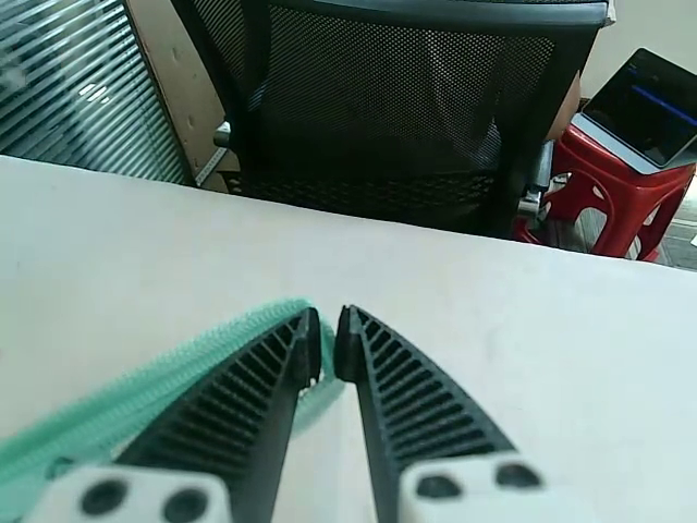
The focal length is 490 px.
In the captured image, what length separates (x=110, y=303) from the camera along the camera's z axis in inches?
15.04

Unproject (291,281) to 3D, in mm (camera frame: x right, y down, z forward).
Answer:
(-56, 16, 395)

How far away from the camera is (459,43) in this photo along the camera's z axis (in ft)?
1.671

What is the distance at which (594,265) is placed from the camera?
40.7 centimetres

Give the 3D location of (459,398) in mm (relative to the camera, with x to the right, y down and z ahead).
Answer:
(20, 28, 99)

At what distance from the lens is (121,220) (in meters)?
0.438

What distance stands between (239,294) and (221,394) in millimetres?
293

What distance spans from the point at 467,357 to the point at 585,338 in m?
0.090

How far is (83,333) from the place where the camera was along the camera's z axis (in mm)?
366

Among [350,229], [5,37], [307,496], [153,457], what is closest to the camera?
[153,457]

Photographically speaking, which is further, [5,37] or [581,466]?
[5,37]

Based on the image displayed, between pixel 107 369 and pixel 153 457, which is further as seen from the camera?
pixel 107 369

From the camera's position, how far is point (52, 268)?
40.4 centimetres

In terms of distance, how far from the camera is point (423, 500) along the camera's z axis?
74 mm

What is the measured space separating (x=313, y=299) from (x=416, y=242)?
10.4 cm

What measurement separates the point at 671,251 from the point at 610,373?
1.337 meters

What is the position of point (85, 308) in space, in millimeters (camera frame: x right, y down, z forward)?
(-212, 36, 379)

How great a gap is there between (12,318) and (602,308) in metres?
0.452

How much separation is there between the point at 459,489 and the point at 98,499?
0.054 meters

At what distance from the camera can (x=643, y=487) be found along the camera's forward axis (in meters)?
0.300

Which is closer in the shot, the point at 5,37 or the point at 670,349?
the point at 670,349

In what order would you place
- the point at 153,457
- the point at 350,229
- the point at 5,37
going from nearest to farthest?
the point at 153,457 < the point at 350,229 < the point at 5,37

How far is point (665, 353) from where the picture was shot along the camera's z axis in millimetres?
356
